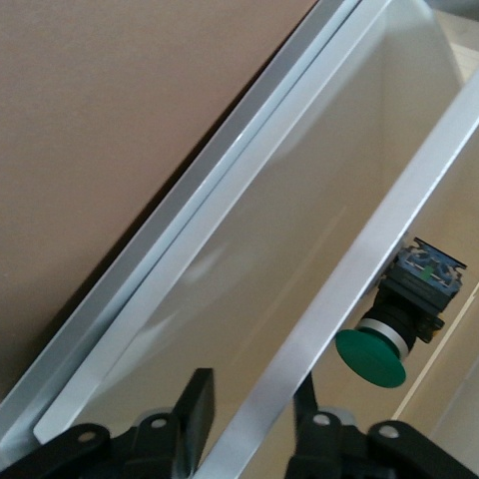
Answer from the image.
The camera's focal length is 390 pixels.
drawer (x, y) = (393, 221)
